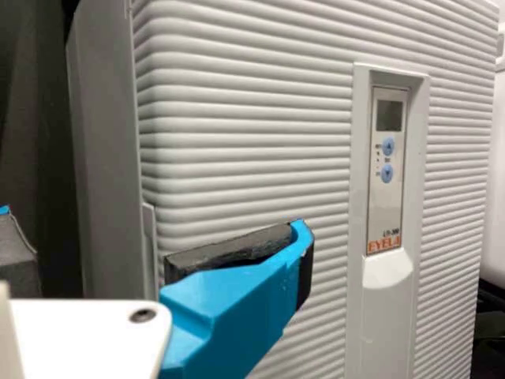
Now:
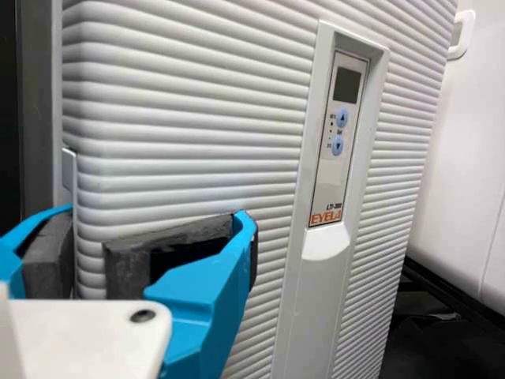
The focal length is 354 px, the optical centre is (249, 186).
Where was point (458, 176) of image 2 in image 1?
out of view
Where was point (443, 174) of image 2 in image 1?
out of view
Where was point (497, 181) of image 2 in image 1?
out of view
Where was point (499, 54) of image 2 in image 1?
out of view
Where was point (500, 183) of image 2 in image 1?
out of view
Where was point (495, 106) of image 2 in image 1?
out of view
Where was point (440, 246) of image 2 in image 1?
out of view
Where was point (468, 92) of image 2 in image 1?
out of view
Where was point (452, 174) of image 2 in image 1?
out of view
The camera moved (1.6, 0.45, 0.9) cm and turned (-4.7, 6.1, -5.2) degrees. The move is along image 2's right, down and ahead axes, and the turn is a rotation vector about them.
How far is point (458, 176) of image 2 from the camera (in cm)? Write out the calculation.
In image 1: out of view, so can't triangulate
Depth by eye: about 34.8 cm
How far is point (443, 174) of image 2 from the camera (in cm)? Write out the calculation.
In image 1: out of view, so can't triangulate
Depth by eye: about 36.3 cm
